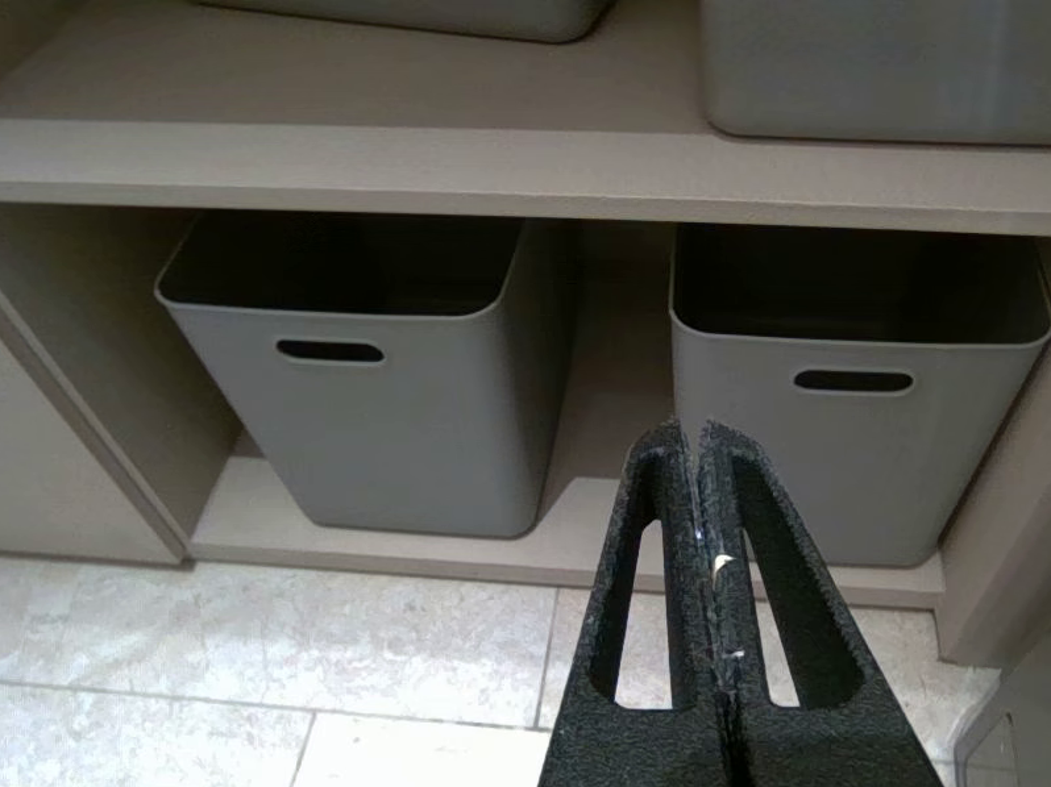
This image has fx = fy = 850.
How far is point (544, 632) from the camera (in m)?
0.800
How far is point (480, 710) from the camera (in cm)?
75.5
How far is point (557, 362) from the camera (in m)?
0.838
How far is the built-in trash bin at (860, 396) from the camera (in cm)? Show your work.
Actual size ≈ 22.9 cm
Opposite edges: (674, 390), (1008, 402)
Size in the image = √((1008 - 674)² + (402 - 390)²) = 334 px
Distance = focal length × actual size / size in the image = 850 × 22.9 / 334 = 58.3 cm
